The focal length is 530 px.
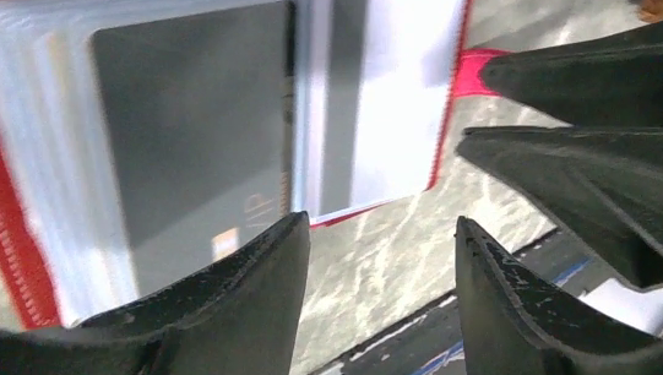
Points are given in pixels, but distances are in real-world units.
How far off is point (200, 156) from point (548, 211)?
113 mm

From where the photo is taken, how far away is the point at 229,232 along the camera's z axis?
0.169 metres

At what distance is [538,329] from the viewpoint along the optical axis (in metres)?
0.070

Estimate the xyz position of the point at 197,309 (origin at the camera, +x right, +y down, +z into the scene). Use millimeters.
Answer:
(-20, 19, 85)

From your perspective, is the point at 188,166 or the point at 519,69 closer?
the point at 188,166

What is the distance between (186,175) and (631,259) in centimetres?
14.4

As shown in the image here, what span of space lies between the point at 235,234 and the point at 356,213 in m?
0.072

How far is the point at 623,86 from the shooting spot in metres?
0.165

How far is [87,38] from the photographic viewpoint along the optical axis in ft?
0.381

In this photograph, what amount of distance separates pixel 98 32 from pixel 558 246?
0.347m

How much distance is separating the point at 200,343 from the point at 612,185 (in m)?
0.130

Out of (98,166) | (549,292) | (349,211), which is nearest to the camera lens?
(549,292)

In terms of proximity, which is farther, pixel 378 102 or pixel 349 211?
pixel 349 211

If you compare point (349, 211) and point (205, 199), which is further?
point (349, 211)

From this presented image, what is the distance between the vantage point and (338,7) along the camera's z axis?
0.156 meters

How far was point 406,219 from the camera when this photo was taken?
25.4 centimetres

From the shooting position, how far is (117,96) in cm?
12.5

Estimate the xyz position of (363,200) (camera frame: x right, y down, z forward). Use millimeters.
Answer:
(13, 5, 211)

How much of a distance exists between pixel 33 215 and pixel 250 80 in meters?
0.063

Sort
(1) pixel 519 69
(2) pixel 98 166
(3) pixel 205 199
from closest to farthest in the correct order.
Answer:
(2) pixel 98 166
(3) pixel 205 199
(1) pixel 519 69

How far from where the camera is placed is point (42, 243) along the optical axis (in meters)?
0.149

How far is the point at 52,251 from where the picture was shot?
0.487ft

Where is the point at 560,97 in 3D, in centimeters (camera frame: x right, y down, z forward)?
(8.2, -3.2, 18.0)
